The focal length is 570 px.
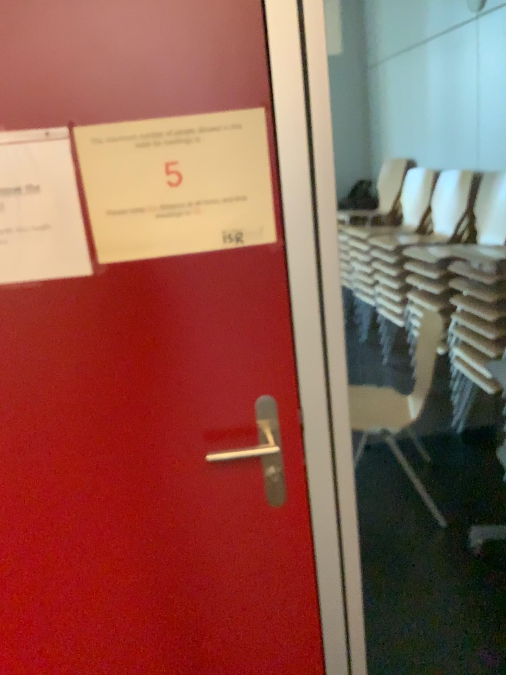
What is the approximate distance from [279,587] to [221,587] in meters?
0.12

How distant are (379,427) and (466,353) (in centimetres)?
77

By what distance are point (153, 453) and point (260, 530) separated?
0.89 ft

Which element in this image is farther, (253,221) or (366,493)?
(366,493)

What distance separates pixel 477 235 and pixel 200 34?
2371mm

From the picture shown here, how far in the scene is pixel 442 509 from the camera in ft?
8.09

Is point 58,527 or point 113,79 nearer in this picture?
point 113,79

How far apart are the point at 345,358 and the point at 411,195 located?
82 centimetres

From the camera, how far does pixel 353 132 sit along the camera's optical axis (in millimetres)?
2514

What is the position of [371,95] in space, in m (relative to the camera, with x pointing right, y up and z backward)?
(0.53, 1.03, -2.51)

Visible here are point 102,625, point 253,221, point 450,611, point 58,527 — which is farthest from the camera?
point 450,611

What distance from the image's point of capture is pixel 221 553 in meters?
1.13

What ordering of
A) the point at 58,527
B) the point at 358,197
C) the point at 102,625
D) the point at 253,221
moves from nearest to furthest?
the point at 253,221, the point at 58,527, the point at 102,625, the point at 358,197

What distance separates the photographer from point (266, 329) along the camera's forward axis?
1.01 metres

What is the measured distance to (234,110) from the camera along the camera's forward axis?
0.90 metres

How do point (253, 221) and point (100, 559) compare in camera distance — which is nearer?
point (253, 221)

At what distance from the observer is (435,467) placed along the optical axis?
276 centimetres

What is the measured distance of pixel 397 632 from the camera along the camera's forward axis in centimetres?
190

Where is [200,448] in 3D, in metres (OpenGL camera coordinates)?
(-0.10, -0.22, -1.06)

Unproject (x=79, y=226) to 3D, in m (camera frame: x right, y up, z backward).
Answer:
(-0.28, 0.17, -0.92)

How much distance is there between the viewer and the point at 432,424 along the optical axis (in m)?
3.09

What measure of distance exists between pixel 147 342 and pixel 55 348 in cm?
16

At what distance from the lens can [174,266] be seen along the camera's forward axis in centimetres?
96
